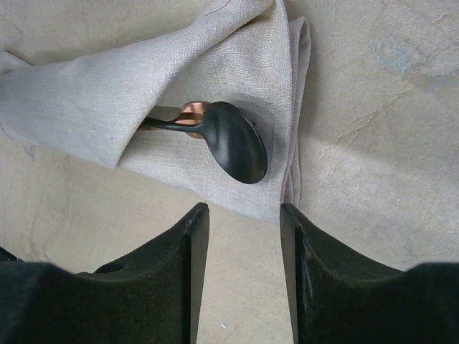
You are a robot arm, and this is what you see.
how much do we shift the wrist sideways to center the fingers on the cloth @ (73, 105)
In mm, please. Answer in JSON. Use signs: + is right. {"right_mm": -116}
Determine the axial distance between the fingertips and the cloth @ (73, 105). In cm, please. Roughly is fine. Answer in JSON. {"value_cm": 9}
